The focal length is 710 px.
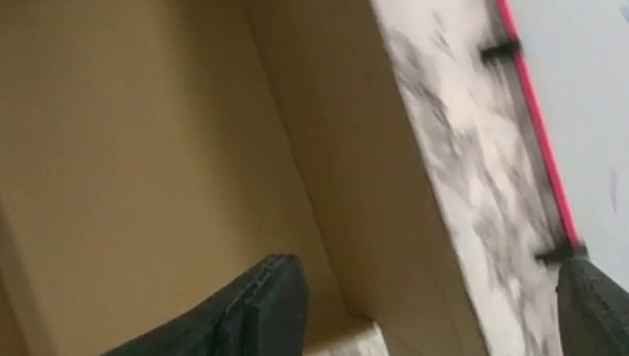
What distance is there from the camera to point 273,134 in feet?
1.533

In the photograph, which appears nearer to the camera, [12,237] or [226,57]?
[12,237]

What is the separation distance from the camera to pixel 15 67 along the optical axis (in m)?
0.443

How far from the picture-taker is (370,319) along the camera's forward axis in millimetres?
425

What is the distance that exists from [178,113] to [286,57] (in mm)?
90

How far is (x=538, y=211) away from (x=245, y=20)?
0.244m

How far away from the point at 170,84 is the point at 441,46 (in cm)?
18.4

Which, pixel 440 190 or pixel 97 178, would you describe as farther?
pixel 440 190

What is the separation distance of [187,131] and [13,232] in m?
0.110

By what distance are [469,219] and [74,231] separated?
0.250m

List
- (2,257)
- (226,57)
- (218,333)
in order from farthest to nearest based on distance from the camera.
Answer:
(226,57) > (2,257) > (218,333)

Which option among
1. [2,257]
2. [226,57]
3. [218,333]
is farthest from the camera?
[226,57]

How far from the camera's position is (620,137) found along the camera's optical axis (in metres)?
0.448

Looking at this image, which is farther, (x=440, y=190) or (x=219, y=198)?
(x=440, y=190)

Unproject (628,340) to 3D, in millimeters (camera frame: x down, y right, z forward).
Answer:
(22, 41, 87)

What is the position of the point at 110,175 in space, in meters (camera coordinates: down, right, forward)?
(-0.001, -0.117, 0.448)

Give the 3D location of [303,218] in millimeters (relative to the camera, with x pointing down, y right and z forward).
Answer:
(26, -5, 467)

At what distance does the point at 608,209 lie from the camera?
1.508ft

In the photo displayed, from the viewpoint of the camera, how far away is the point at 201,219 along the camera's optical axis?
45.6 cm

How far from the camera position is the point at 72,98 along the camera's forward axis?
1.469 feet

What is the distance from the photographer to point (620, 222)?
1.496 feet

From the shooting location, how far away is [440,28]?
49.9cm
